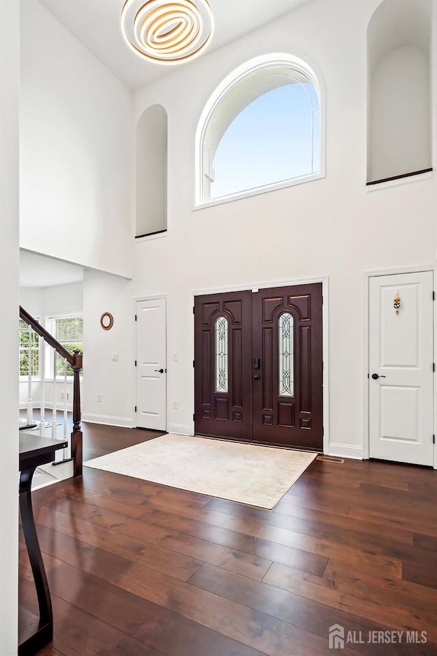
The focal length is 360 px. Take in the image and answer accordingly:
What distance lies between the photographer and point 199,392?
5.43 m

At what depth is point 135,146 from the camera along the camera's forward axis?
6.24 metres

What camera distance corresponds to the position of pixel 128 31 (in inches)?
154

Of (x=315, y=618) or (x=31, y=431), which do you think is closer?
(x=315, y=618)

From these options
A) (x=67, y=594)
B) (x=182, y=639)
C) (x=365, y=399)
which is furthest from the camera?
(x=365, y=399)

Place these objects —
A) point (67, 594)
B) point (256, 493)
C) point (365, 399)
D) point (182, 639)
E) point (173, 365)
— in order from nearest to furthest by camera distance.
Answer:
1. point (182, 639)
2. point (67, 594)
3. point (256, 493)
4. point (365, 399)
5. point (173, 365)

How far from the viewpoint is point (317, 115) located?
16.2 feet

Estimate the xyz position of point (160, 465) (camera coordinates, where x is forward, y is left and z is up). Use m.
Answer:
(3.97, 0.63, -1.49)

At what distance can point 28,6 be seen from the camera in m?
4.59

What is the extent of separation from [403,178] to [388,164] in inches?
31.2

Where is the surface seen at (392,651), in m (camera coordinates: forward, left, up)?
(1.49, -0.71, -1.32)

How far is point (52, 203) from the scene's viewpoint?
4.88 meters

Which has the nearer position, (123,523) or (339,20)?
(123,523)

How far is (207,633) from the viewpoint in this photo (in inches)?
62.6

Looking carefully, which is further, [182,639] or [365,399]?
[365,399]

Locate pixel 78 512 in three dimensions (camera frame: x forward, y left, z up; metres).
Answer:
(2.80, 1.08, -1.41)

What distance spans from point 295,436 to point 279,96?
492 centimetres

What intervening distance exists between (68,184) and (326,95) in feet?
11.9

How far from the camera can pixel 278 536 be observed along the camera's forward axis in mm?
2420

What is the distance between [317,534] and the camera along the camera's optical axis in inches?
96.0

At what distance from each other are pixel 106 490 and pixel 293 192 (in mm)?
4096

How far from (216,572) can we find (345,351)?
3001 mm

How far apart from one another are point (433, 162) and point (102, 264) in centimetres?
457
